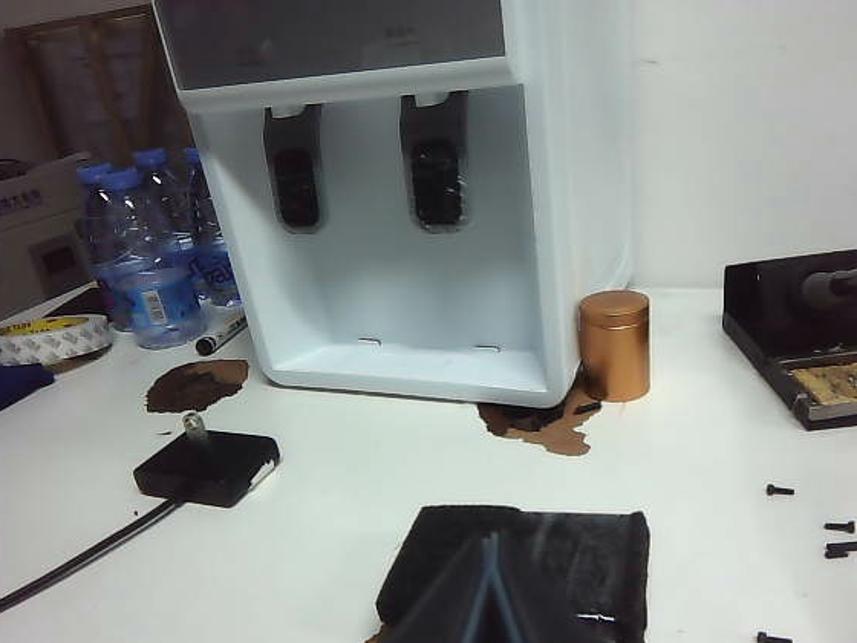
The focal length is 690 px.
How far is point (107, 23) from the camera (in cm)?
171.8
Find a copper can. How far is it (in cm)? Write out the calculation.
Location: (612, 329)
Edge pixels: (613, 291), (613, 400)
Span in the image = 400 - 291 = 109 px
Physical span ~ 7.4 cm
Depth = focal length * physical span / span in the image = 690 * 7.4 / 109 = 46.8 cm
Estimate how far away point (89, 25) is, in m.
1.731
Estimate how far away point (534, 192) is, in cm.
40.2
